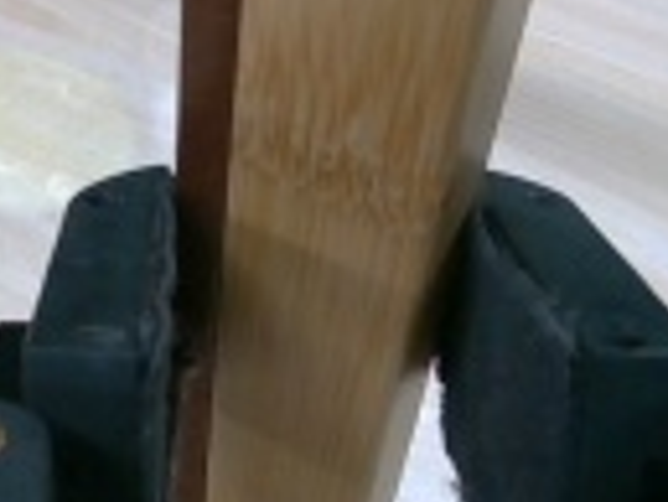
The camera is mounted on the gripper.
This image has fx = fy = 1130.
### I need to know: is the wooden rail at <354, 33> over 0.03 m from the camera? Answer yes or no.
yes

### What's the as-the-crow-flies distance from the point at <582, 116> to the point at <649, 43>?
0.034 m

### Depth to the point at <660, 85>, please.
0.311 m

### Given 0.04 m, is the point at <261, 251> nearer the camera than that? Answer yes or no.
no

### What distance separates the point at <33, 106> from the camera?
0.302 m

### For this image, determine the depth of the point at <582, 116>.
0.304 m

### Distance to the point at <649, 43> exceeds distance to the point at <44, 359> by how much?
0.249 m

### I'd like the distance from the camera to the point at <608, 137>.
0.300 m

